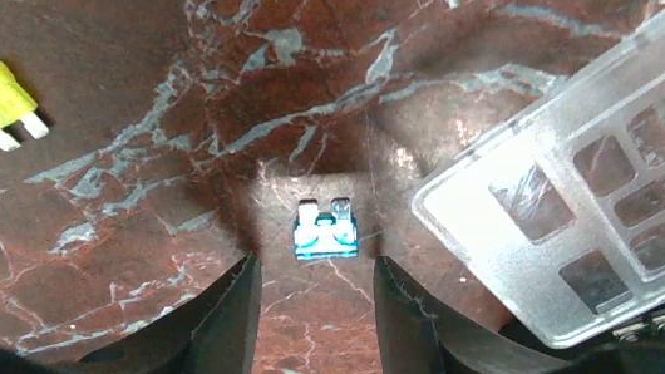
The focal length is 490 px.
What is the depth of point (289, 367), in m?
0.187
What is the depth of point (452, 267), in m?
0.158
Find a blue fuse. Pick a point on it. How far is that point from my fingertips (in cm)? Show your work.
Where the fingertips would meet: pixel (298, 260), depth ~ 15.0 cm
Blue fuse: pixel (324, 234), depth ~ 14.4 cm
Ahead = object depth - fingertip depth = 14.4 - 15.0 = -0.6 cm
Right of the fingertips ~ 0.8 cm
Down from the fingertips ~ -0.8 cm
Distance = sqrt(ahead**2 + right**2 + down**2) = sqrt((-0.6)**2 + 0.8**2 + (-0.8)**2) = 1.3 cm
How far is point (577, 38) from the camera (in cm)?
11.3
